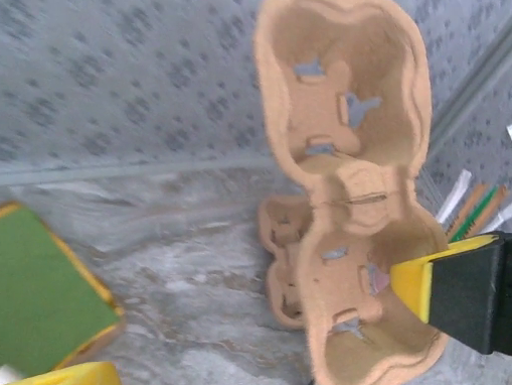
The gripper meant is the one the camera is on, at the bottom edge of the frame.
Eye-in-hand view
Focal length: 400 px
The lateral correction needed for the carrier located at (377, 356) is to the right.
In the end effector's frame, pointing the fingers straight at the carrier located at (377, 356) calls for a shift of 4 cm to the right and 9 cm down.
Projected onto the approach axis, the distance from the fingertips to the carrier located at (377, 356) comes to 10 cm.
